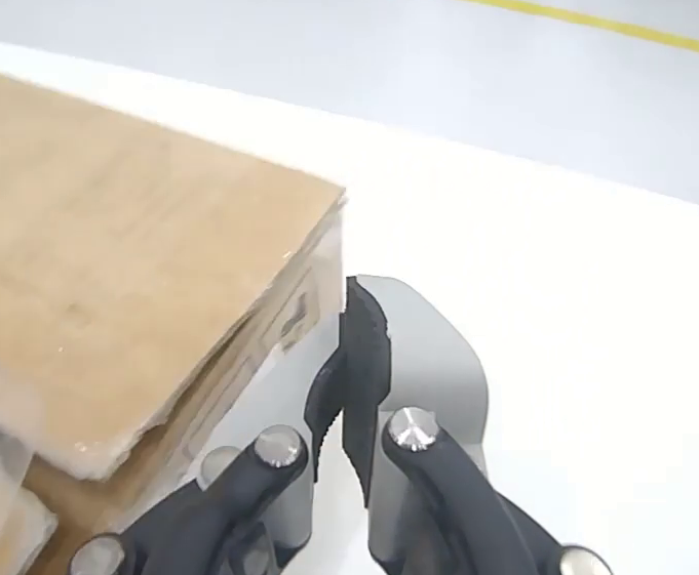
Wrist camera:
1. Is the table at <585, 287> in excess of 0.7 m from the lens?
No.
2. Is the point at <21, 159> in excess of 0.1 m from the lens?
Yes.
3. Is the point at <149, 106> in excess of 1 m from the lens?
No.
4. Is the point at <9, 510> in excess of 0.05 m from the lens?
Yes.
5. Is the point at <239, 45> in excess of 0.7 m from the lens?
Yes.
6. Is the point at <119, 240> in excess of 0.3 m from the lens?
No.
